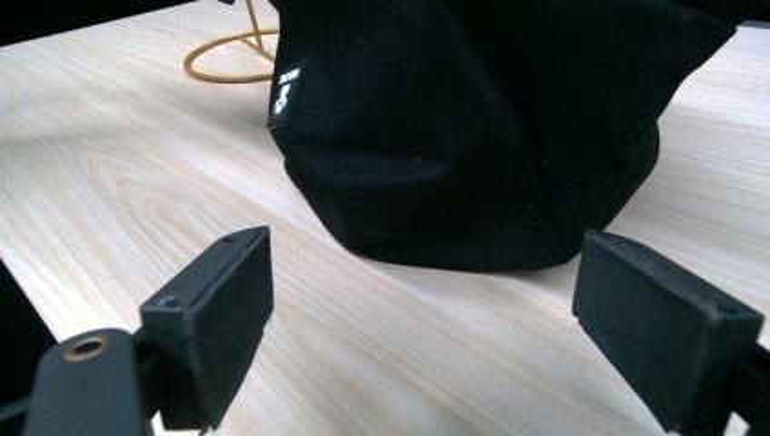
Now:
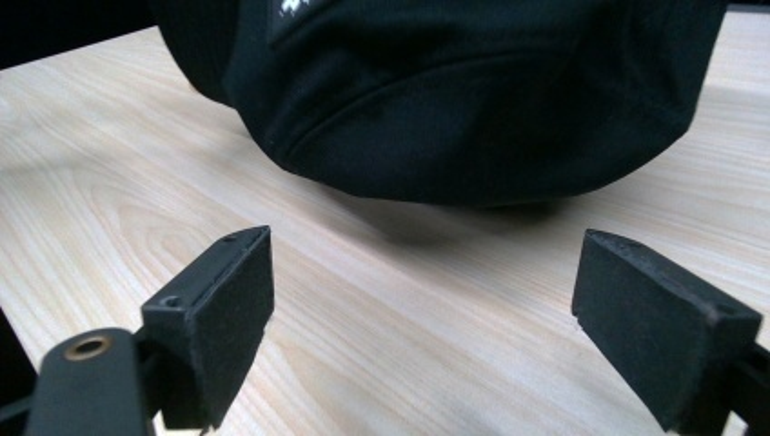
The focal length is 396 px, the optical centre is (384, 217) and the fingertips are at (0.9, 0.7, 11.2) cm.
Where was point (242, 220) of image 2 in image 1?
[237, 195]
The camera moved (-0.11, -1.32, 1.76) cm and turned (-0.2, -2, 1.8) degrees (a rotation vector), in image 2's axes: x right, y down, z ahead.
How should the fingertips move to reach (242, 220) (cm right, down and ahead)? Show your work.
In image 1: (237, 195)
Lens distortion: small
Without the rotation = (237, 195) rotated by (0.2, 2, -1.8) degrees = (252, 198)
Shift in y = 198 - 220 = -22 px
Pixels from centre = 198 - 217 = -19 px
Depth = (focal length * move down - pixels from centre * move ahead) / shift = (396 * (-1.32) - (-19) * 1.76) / (-22) = (-522.72 - (-33.44)) / (-22) = -489.28 / (-22) = 22.2 cm
Right of the camera = (x - centre x) * depth / focal length = (242 - 384) * 22.2 / 396 = -8.0 cm
Down from the camera = (y - centre y) * depth / focal length = (220 - 217) * 22.2 / 396 = 0.2 cm
From the fingertips = (right, down, depth) - fingertips = (-8.0, 0.2, 22.2) - (0.9, 0.7, 11.2) = (-8.9, -0.5, 11.0) cm
Between the fingers? no
